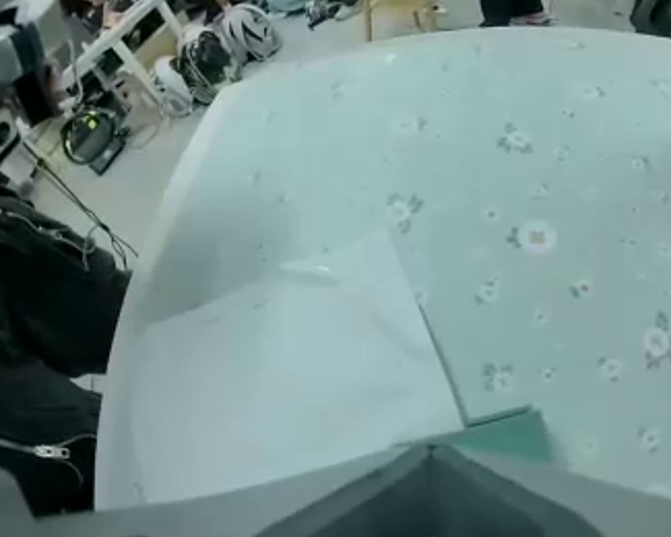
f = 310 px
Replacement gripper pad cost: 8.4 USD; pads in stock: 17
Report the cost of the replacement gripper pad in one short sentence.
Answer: The replacement gripper pad costs 8.4 USD.
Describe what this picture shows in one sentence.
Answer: A pale green floral surface with a white sheet lying on it is seen from above, with dark clothing at the left and cluttered equipment on the floor behind.
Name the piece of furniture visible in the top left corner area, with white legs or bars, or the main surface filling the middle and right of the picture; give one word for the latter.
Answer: Table
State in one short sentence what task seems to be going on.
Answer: The gripper seems to be handling a white sheet on the surface, though the exact task is unclear.
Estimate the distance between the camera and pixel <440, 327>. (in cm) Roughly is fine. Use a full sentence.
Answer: The depth at pixel <440, 327> is 15 centimeters.
